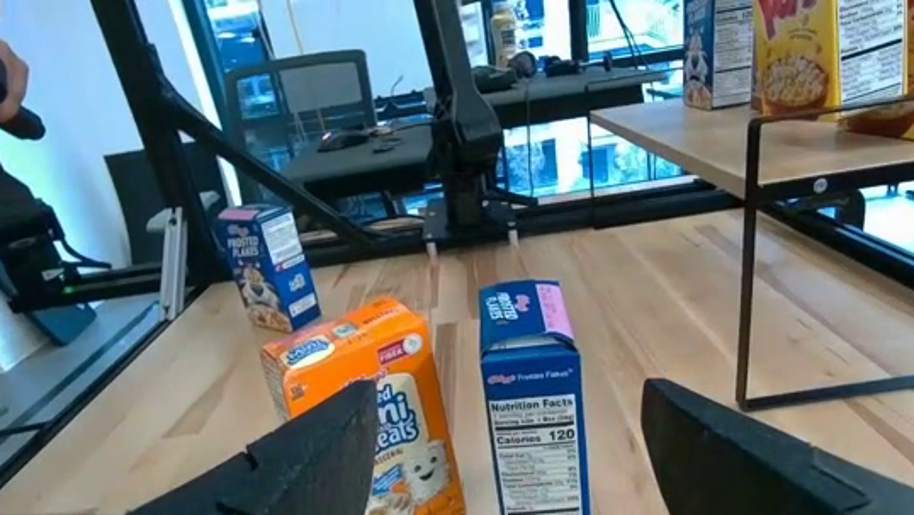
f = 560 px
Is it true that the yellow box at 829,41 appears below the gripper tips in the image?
No.

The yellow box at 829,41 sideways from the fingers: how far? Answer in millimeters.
Right: 192 mm.

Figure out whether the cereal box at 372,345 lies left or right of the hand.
Left.

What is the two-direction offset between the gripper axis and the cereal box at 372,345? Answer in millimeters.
Left: 54 mm, down: 51 mm.

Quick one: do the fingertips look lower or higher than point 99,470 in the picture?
Higher.

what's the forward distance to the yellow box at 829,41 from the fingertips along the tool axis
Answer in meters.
0.243 m.

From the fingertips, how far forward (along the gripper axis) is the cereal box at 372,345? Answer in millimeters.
137 mm.

